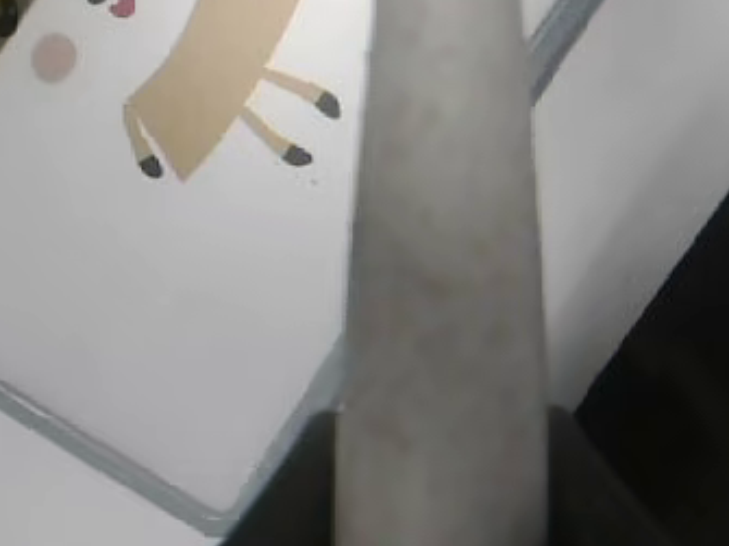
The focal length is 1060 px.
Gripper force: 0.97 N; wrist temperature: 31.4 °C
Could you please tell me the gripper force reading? 0.97 N
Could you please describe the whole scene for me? A long grey bar, slightly blurry, runs up the picture from the bottom edge, in front of a white panel with a grey border and a rounded corner. Part of a tan cartoon animal with dark hooves is printed on the panel near the top left. More of a pale surface lies around the panel, and there is a very dark area at the right.
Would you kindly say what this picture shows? It shows a close view of a white panel with a grey border and a cartoon animal printed on it, partly hidden by a long grey bar.
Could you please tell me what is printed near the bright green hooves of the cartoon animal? The hooves are dark grey, not green.
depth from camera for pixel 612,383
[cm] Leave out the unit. 27.9
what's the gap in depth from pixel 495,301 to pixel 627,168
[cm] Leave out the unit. 18.2
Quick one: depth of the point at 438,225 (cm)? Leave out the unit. 9.0
